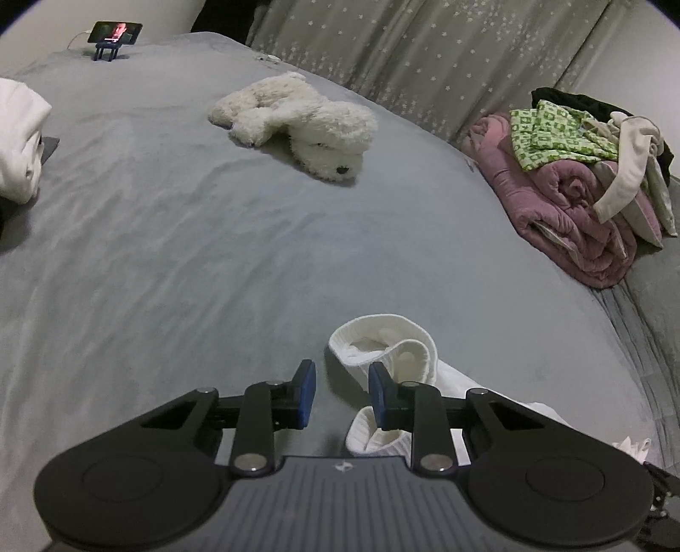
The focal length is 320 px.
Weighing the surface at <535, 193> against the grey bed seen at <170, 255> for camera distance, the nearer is the grey bed seen at <170, 255>.
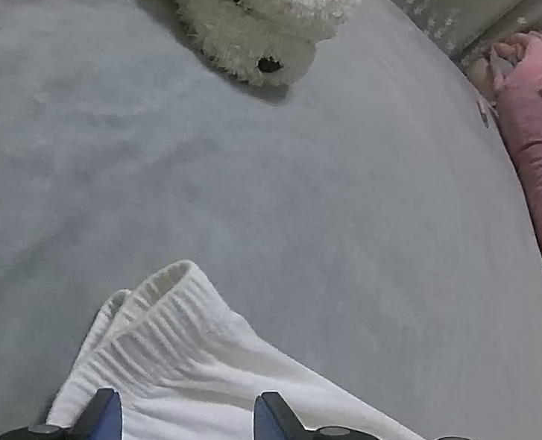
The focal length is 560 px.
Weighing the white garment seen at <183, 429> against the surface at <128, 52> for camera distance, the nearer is the white garment seen at <183, 429>.
